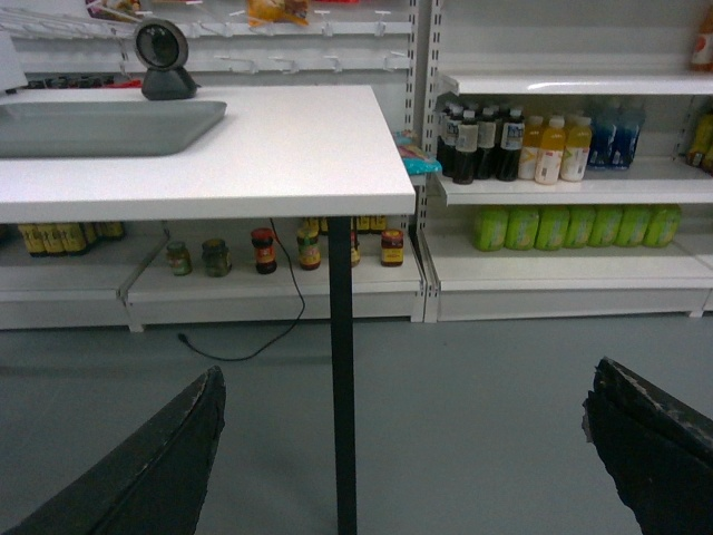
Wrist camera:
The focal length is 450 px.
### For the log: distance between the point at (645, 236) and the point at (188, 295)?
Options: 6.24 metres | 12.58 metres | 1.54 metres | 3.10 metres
1.54 metres

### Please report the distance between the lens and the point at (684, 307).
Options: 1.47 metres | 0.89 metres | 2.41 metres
1.47 metres

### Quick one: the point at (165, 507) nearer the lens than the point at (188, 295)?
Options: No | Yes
Yes

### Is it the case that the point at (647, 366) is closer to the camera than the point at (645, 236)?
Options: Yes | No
Yes

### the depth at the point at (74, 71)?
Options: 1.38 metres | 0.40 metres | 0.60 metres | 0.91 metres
1.38 metres

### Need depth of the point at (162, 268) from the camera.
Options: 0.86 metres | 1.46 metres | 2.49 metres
1.46 metres

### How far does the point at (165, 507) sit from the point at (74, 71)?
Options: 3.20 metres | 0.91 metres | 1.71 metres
1.71 metres

